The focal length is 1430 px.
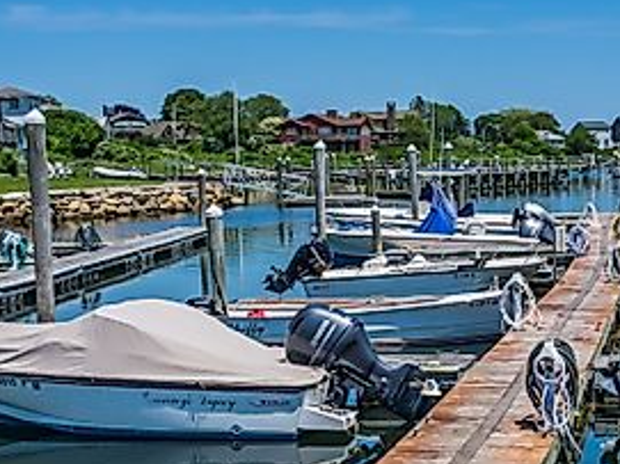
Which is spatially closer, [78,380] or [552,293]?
[78,380]

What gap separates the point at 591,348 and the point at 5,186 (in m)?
49.8

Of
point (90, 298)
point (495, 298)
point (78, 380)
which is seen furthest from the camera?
point (90, 298)

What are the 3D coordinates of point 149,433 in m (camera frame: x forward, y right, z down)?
(18.62, -2.05, 2.60)

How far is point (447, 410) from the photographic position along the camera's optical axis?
17.0 meters

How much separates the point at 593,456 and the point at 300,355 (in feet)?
13.5

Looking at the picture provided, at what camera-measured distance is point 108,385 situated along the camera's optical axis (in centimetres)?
1851

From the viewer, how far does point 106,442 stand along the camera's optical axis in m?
19.0

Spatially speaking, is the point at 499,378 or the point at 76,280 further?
the point at 76,280

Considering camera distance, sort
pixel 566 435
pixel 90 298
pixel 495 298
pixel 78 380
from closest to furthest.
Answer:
1. pixel 566 435
2. pixel 78 380
3. pixel 495 298
4. pixel 90 298

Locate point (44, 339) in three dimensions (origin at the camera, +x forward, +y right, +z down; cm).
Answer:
(1900, -344, 141)

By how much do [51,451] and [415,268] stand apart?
39.0 ft

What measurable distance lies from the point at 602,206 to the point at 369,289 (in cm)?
5010

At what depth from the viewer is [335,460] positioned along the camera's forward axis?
18580mm

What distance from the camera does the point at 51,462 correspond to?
62.9 feet

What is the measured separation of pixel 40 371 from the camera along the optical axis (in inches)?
738

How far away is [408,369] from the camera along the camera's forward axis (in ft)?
62.0

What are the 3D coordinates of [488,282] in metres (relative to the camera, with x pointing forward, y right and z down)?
(30.11, 3.80, 1.07)

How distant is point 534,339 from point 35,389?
311 inches

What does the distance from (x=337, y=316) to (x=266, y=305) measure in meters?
5.50

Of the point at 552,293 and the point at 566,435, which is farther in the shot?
the point at 552,293

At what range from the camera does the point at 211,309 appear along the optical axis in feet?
83.0

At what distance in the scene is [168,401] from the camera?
1845 centimetres
